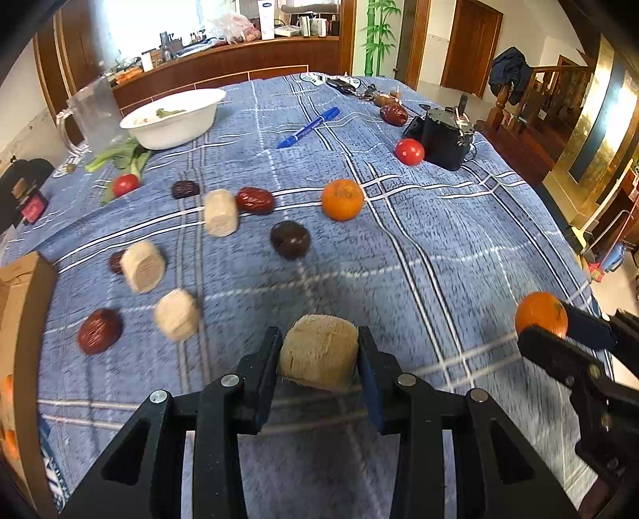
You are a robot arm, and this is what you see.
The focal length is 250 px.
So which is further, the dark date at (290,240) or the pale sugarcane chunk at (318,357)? dark date
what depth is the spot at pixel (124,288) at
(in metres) 0.149
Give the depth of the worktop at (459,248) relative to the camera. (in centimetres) 16.8
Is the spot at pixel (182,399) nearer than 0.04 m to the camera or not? no
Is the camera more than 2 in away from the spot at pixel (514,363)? yes
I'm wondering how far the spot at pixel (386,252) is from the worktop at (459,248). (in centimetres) 6.3
